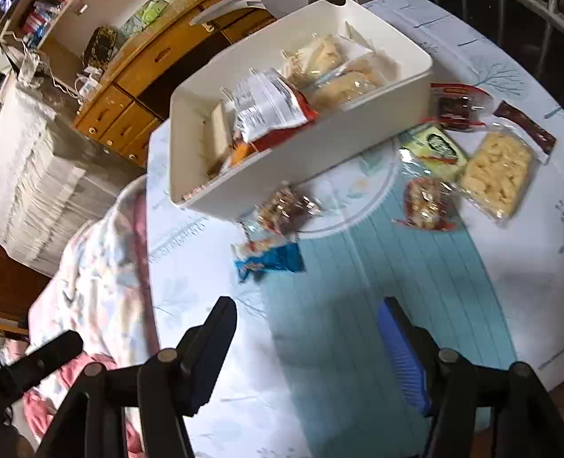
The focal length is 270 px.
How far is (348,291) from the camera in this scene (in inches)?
10.36

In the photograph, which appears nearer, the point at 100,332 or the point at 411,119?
the point at 411,119

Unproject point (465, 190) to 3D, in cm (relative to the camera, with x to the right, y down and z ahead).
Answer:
(17.3, -3.8, 21.5)

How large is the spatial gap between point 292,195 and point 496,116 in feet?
0.873

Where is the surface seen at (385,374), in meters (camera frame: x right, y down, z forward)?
(0.096, 0.140, 0.220)

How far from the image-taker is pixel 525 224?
7.51 inches

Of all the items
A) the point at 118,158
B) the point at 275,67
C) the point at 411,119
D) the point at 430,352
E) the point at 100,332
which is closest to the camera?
the point at 430,352

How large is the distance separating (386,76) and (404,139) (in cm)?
9.6

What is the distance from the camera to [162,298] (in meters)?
0.388

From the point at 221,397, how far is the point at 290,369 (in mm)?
110

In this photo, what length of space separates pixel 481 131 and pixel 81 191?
1.724 m

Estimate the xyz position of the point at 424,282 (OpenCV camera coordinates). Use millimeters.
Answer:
(134, 52, 230)

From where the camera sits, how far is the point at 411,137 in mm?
275

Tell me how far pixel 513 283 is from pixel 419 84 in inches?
8.32

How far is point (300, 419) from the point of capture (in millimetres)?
242

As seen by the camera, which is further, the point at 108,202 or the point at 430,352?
the point at 108,202

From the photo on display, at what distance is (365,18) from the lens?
0.272 m

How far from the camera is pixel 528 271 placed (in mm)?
179

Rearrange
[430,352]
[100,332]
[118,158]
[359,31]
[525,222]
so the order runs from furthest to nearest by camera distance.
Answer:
[118,158]
[100,332]
[359,31]
[525,222]
[430,352]

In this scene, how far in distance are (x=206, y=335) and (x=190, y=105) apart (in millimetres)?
434

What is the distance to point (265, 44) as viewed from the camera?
14.23 inches

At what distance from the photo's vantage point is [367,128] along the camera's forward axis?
0.838ft
